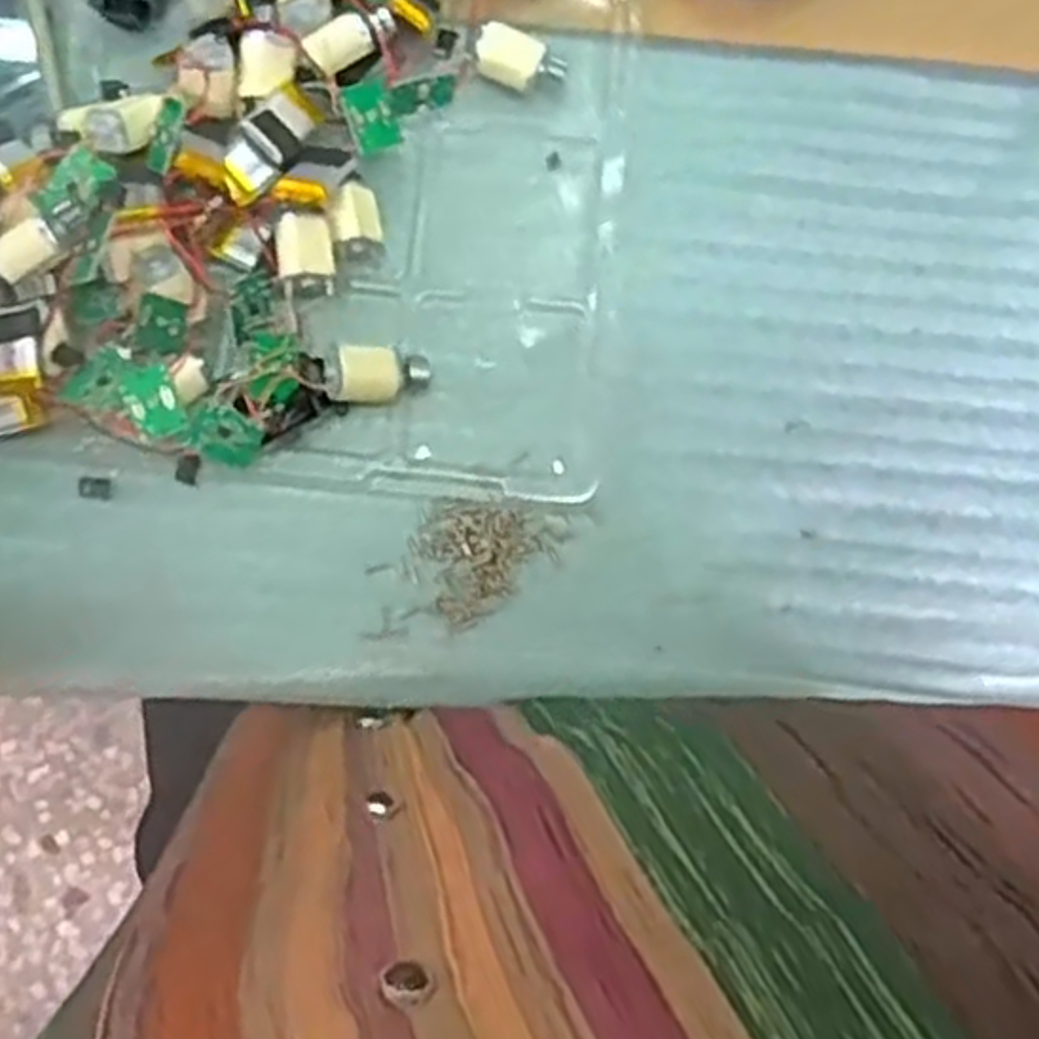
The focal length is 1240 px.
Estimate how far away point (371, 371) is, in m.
0.446
